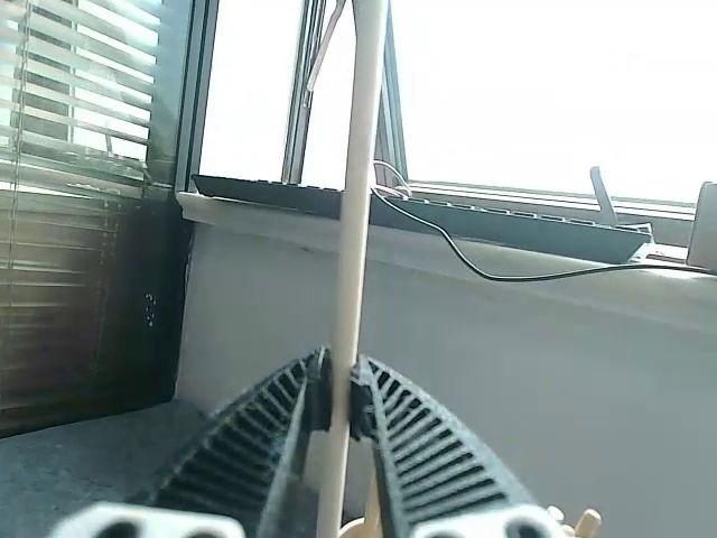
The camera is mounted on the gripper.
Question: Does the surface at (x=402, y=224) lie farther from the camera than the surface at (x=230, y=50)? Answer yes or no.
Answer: no

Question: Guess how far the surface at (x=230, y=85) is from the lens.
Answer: approx. 65.6 cm

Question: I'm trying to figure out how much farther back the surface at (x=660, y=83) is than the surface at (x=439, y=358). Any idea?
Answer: approx. 21.1 cm

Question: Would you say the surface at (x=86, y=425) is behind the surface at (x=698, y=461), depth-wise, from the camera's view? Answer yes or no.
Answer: yes

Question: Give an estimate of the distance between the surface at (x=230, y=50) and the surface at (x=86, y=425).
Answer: approx. 48.8 cm

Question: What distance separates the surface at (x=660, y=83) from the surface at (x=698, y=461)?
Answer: approx. 50.9 cm

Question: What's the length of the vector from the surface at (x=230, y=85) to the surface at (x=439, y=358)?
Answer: approx. 45.5 cm

